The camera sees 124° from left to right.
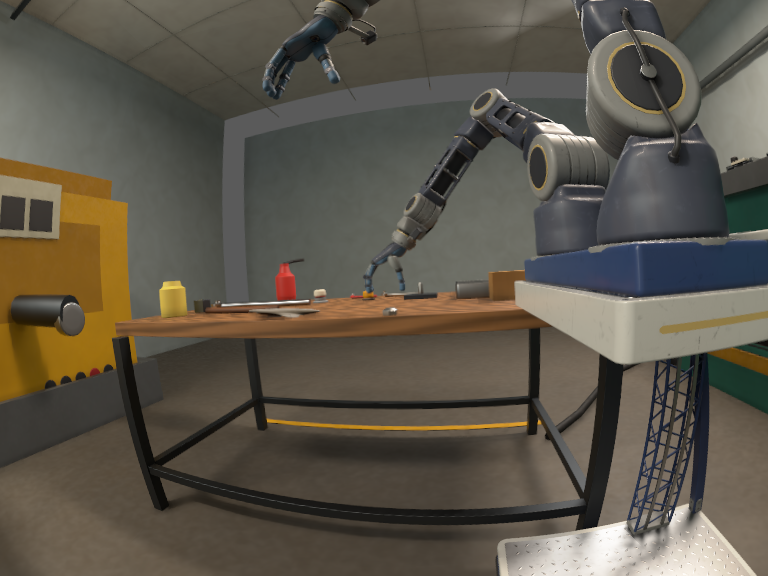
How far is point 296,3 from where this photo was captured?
3.179m

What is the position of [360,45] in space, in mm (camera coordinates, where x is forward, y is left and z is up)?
(4248, 335, 3458)

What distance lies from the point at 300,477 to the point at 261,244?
21.511 feet

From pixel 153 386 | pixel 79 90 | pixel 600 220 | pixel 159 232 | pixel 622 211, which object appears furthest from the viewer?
pixel 159 232

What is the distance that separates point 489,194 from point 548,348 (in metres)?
3.774

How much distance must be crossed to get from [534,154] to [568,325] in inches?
13.41

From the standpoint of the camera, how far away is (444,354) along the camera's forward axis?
370.3 centimetres

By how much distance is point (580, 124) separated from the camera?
5.894m

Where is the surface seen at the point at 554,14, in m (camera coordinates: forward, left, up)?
(3.318, -2.243, 3.598)

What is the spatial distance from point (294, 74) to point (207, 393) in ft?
15.819

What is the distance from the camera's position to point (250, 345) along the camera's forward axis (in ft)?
6.328

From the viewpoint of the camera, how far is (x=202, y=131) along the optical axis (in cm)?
539.2

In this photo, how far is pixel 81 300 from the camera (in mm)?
1793

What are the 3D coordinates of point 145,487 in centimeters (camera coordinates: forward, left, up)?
(119.2, 109.5, -91.6)

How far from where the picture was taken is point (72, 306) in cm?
135.4

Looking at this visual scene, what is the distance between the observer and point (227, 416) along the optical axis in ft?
5.366

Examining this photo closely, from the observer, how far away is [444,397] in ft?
7.857

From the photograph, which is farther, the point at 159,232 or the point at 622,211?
the point at 159,232

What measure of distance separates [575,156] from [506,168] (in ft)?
21.284

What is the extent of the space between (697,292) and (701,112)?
5723mm

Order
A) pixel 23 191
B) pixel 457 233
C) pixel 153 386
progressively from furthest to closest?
pixel 457 233 > pixel 153 386 > pixel 23 191

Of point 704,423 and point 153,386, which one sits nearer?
point 704,423

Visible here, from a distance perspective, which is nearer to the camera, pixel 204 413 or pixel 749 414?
pixel 749 414
